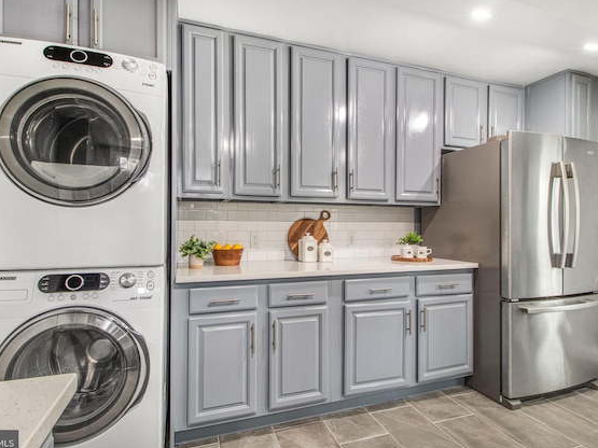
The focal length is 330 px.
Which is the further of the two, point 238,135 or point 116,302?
point 238,135

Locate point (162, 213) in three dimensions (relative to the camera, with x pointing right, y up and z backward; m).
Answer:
(-0.64, 0.05, -1.52)

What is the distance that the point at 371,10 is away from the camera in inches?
82.7

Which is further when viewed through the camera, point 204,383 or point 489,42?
point 489,42

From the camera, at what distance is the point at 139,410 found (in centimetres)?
142

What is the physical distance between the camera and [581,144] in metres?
2.54

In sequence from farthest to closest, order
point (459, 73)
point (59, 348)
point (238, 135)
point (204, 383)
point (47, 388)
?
point (459, 73) > point (238, 135) > point (204, 383) > point (59, 348) > point (47, 388)

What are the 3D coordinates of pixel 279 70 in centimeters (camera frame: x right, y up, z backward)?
(-14, 107, -232)

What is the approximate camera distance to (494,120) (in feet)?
10.1

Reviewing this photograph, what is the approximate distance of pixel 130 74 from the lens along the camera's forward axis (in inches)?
57.8

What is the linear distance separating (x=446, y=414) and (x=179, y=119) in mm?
2597

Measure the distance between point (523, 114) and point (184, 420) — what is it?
3736 mm

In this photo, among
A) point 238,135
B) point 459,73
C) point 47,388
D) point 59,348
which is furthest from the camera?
point 459,73

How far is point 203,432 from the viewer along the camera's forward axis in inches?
75.6

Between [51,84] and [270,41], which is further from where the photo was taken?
[270,41]

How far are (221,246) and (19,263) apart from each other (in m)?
1.26

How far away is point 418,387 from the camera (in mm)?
2471

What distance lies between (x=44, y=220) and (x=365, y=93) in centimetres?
224

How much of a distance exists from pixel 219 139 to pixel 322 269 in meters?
1.09

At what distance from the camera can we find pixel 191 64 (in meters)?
2.11

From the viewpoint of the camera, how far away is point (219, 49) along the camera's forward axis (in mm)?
2170

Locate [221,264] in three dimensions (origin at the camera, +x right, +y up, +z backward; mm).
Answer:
(-553, -287, -2342)

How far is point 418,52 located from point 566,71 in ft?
4.70
